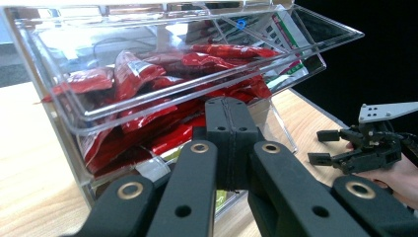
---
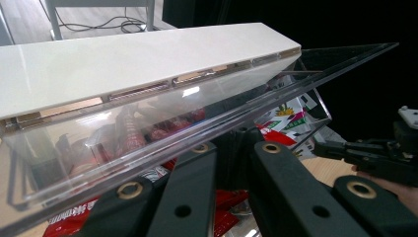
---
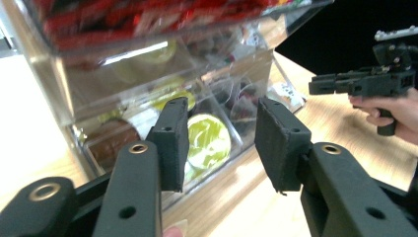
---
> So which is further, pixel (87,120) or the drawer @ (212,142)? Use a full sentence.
As for pixel (87,120) and the drawer @ (212,142), the farther away is the drawer @ (212,142).
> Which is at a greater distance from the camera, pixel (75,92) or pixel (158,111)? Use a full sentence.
Of pixel (75,92) and pixel (158,111), the one with the larger depth is pixel (158,111).
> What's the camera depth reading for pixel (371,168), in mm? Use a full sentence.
From the viewpoint of this photo, pixel (371,168) is 345 mm away.
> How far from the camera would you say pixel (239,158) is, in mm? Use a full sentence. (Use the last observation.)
Pixel (239,158) appears at a camera distance of 220 mm.
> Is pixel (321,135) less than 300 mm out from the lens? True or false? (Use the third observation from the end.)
false
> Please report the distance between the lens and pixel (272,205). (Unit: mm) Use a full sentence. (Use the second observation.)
Along the camera's viewing axis, pixel (272,205) is 64 mm out.
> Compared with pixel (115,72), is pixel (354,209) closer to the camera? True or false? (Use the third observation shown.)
true
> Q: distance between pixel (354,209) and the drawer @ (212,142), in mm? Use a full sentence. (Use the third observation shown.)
Between pixel (354,209) and the drawer @ (212,142), the distance is 161 mm.
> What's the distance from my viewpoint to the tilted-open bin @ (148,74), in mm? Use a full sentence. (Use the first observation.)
In camera coordinates, the tilted-open bin @ (148,74) has a depth of 104 mm.
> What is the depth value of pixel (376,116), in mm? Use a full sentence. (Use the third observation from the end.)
Relative to the camera, pixel (376,116) sits at a depth of 334 mm.
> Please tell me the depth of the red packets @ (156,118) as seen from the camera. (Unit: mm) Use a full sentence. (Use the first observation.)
The distance between the camera and the red packets @ (156,118) comes out to 104 mm.
